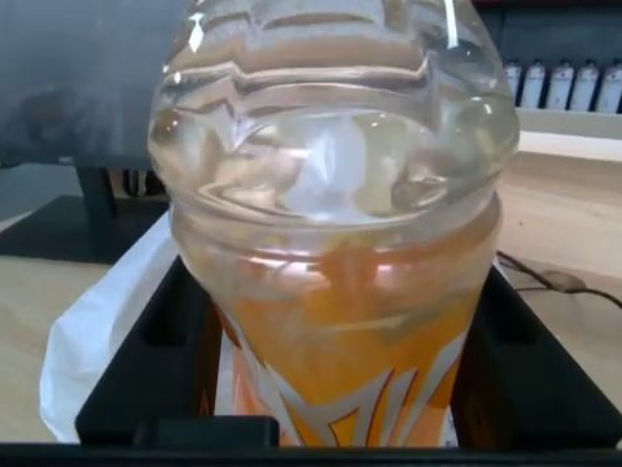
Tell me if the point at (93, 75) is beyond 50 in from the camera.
Nope

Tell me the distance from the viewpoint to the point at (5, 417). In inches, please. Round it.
I'd estimate 12 in.

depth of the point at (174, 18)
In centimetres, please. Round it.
Around 47 cm.

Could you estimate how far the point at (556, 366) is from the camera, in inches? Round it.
Approximately 3 in.

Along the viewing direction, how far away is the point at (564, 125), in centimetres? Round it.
40 cm, roughly.

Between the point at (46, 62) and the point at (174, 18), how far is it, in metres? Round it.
Estimated: 0.17 m.

